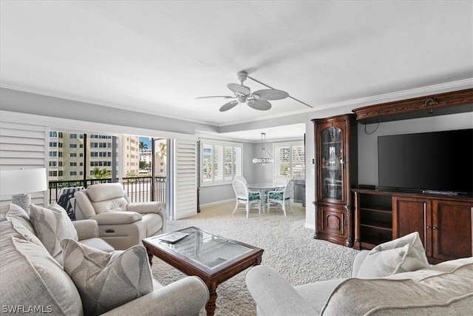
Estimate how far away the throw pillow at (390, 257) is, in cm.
112.4
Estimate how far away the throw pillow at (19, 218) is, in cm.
167.4
